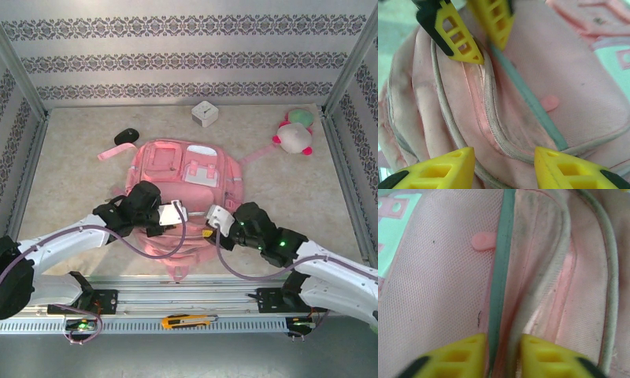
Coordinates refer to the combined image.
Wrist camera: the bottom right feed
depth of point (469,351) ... 7 centimetres.
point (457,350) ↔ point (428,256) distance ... 9 centimetres.
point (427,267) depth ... 13 centimetres.
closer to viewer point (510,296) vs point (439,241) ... Point (510,296).
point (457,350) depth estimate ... 7 centimetres.
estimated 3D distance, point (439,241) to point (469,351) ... 10 centimetres.
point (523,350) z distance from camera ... 8 centimetres.
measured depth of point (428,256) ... 13 centimetres.
